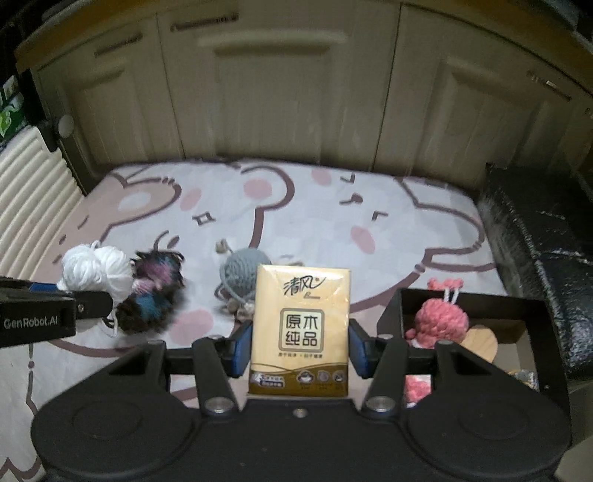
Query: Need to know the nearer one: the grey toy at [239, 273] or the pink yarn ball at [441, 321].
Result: the pink yarn ball
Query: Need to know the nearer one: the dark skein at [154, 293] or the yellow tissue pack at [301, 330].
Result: the yellow tissue pack
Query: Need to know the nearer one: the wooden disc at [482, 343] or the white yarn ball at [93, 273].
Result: the white yarn ball
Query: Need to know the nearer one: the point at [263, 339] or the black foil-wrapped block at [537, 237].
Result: the point at [263, 339]
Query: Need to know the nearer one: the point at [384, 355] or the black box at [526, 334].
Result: the point at [384, 355]
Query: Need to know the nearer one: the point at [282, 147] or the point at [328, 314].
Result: the point at [328, 314]
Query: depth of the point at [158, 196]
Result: 40.3 cm
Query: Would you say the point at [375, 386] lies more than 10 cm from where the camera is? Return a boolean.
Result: false
